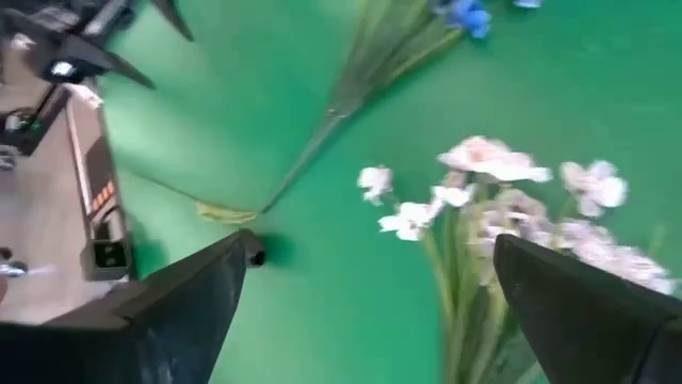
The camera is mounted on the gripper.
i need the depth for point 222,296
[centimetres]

about 8.6 cm

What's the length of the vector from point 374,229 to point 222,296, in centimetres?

about 21.3 cm

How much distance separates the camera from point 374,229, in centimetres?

about 29.1 cm

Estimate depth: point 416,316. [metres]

about 0.262 m

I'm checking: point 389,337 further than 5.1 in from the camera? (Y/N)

Y

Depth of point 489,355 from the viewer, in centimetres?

about 22.3 cm

